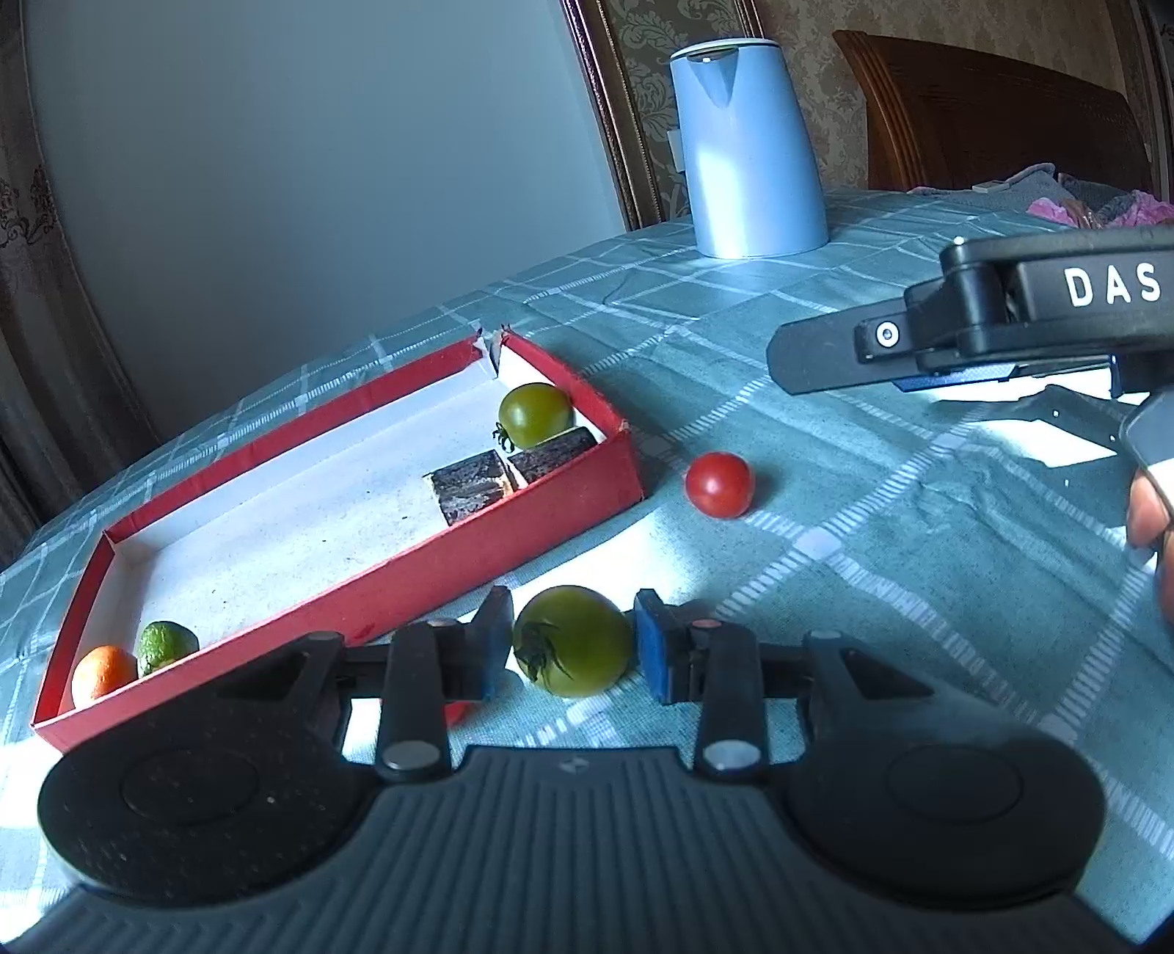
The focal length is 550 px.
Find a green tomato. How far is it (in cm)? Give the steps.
Pixel: (536, 412)
Opposite edges: (498, 429), (567, 395)
Size in the image = √((567 - 498)² + (429 - 395)²) = 77 px
Actual size ≈ 3.8 cm
Depth = focal length · actual size / size in the image = 550 · 3.8 / 77 = 27.1 cm
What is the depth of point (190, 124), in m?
0.796
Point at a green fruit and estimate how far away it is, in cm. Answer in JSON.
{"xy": [572, 641], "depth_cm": 13.0}
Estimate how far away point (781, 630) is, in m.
0.149
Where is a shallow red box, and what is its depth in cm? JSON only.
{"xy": [226, 555], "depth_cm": 27.0}
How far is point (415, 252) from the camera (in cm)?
107.5
